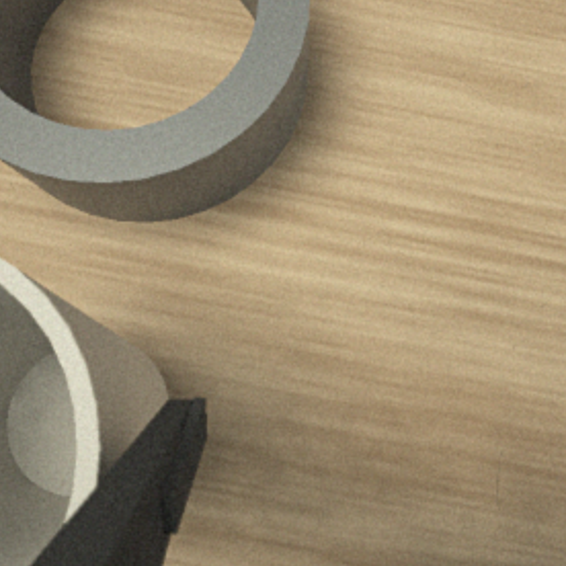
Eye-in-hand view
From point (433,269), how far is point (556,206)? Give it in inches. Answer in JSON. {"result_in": 2}
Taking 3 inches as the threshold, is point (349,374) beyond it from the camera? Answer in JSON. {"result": true}
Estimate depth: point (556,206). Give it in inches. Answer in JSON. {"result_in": 9}
